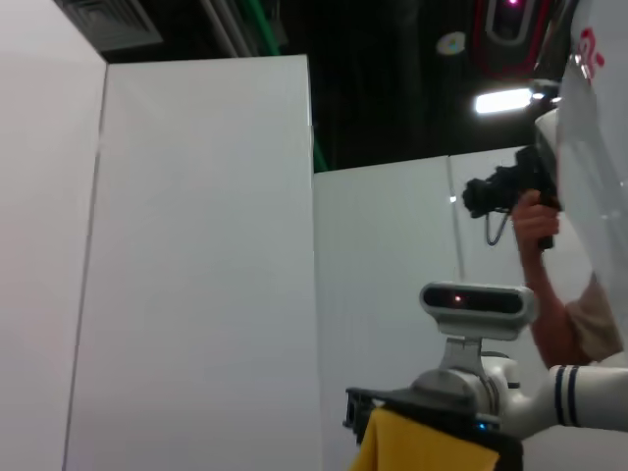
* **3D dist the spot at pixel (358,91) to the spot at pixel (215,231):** 358 cm
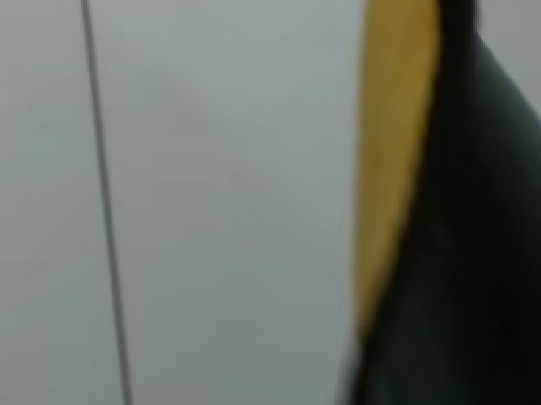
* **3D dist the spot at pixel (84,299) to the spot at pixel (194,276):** 9 cm
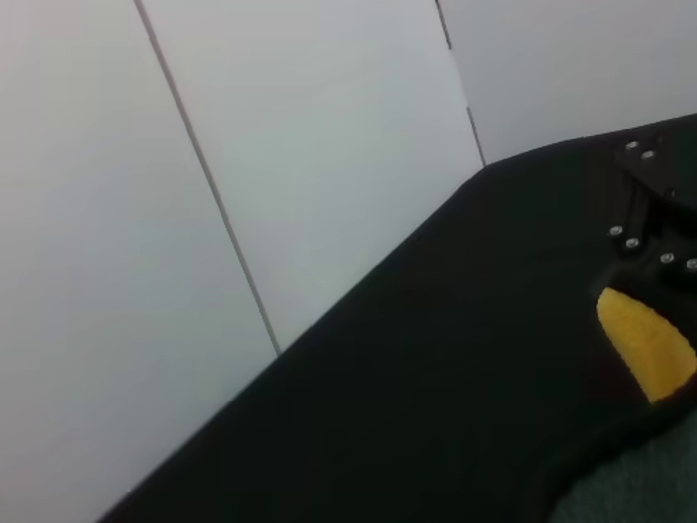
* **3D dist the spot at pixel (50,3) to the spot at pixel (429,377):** 32 cm
